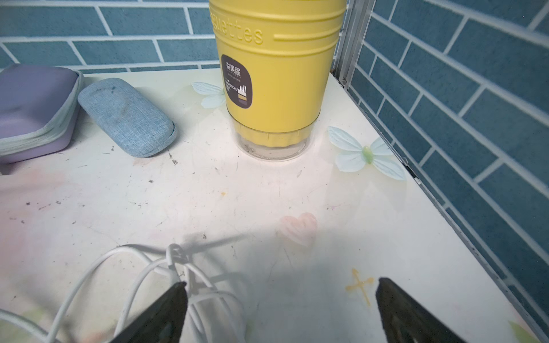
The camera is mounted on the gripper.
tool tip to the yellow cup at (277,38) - 144 mm
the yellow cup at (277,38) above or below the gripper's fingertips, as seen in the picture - above
